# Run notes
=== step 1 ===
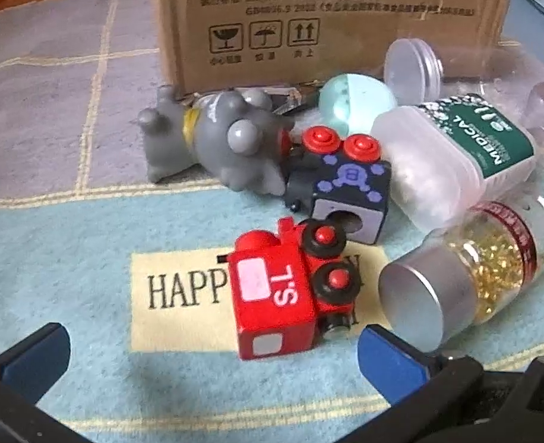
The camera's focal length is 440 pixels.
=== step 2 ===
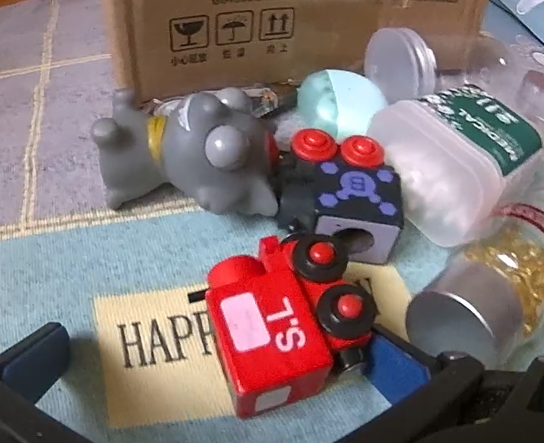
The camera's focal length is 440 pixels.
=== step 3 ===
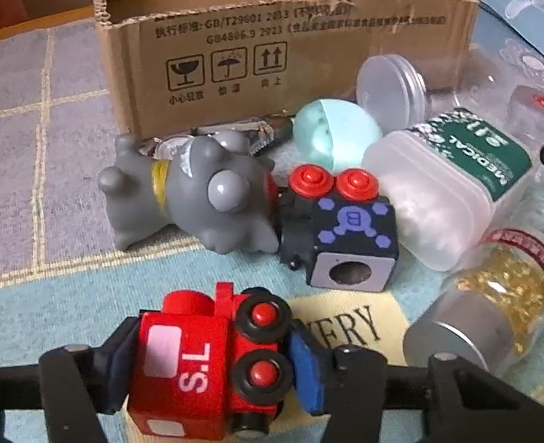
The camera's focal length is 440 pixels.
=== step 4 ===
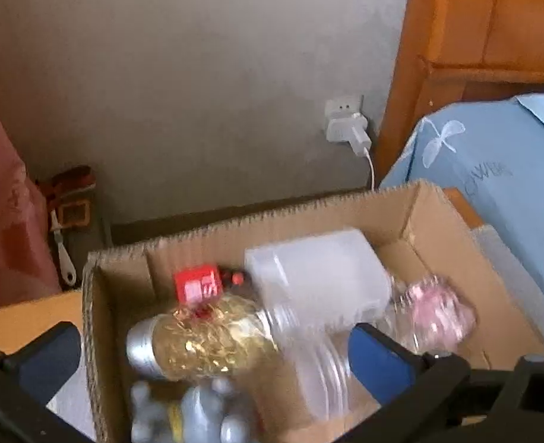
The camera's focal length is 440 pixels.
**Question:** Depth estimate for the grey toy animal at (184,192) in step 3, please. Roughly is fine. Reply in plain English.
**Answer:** It's about 170 millimetres away.

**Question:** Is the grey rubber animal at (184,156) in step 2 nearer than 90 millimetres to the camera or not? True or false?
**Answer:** false

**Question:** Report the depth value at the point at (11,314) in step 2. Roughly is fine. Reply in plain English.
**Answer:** Looks like 144 millimetres.

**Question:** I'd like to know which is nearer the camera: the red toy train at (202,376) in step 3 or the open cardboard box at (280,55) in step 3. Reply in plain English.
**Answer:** the red toy train

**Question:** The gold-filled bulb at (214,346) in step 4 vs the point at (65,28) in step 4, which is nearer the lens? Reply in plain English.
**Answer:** The gold-filled bulb at (214,346) in step 4.

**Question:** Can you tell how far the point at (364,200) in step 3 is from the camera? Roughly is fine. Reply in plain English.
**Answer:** Roughly 190 millimetres from the viewpoint.

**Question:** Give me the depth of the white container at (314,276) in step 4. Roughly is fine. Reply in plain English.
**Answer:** It's 279 millimetres away.

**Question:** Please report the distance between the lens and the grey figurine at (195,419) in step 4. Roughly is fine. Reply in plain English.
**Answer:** Its depth is about 208 millimetres.

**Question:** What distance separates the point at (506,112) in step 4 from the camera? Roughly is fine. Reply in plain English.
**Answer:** It's about 715 millimetres away.

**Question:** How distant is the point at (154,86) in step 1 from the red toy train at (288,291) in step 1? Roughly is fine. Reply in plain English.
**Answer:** About 191 millimetres apart.

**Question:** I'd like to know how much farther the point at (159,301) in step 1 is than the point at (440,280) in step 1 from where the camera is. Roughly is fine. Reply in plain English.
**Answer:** Looks like 34 millimetres.

